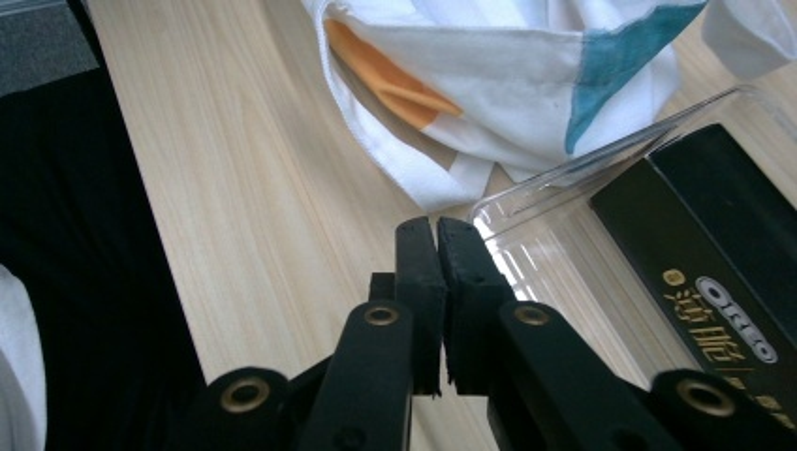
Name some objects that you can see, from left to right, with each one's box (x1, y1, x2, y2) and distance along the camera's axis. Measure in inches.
- white cloth bag: [303, 0, 705, 210]; 7.2 in
- clear plastic tray: [470, 86, 797, 387]; 9.2 in
- black box: [590, 124, 797, 428]; 6.8 in

